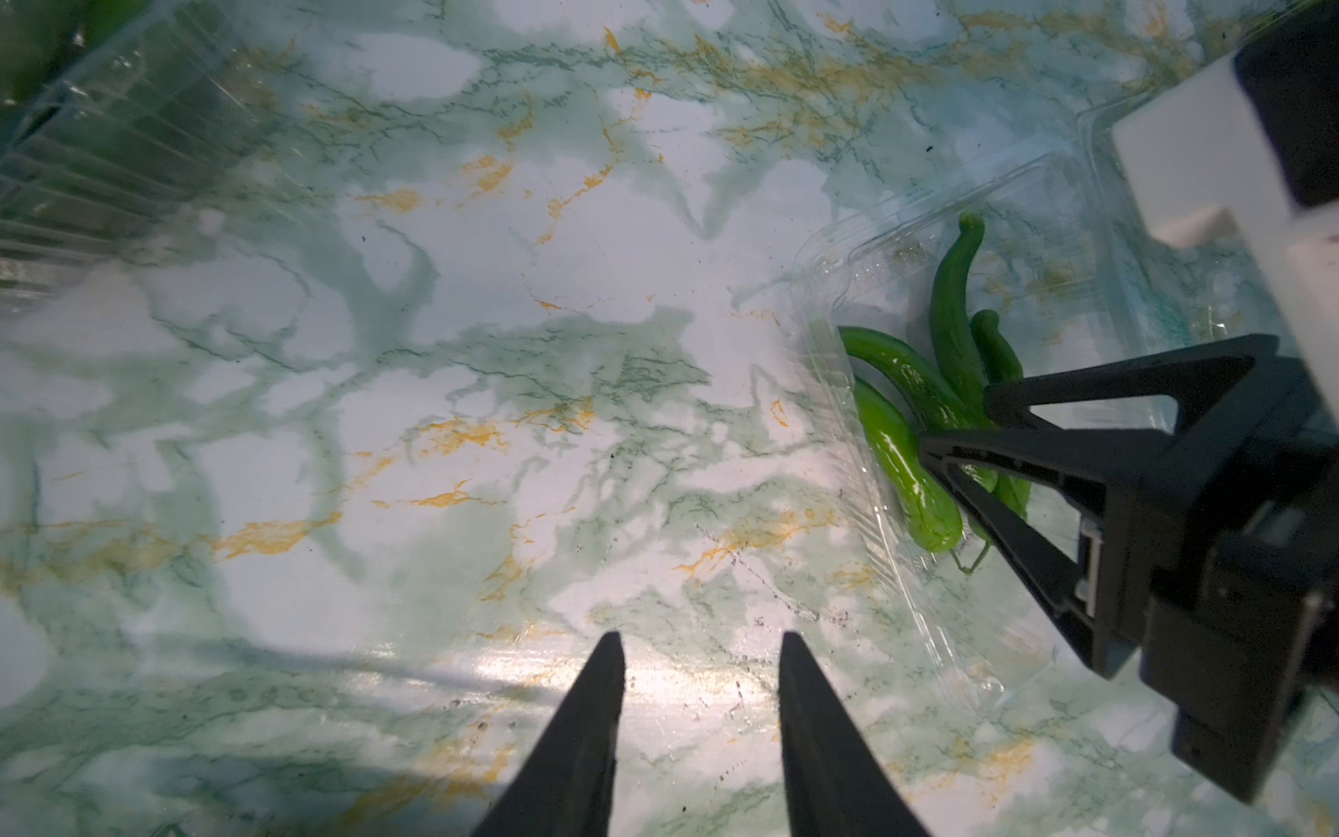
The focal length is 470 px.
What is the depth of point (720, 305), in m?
0.201
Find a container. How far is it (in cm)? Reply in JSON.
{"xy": [1043, 268], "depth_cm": 24.3}
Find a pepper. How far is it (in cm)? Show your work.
Location: (932, 513)
Opposite edges: (863, 380), (947, 548)
Span in the image = √((947 - 863)² + (548 - 380)²) = 188 px
Physical span ≈ 7.9 cm
Depth = focal length · physical span / span in the image = 470 · 7.9 / 188 = 19.8 cm
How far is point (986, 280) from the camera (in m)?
0.234
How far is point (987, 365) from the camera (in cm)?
21.8
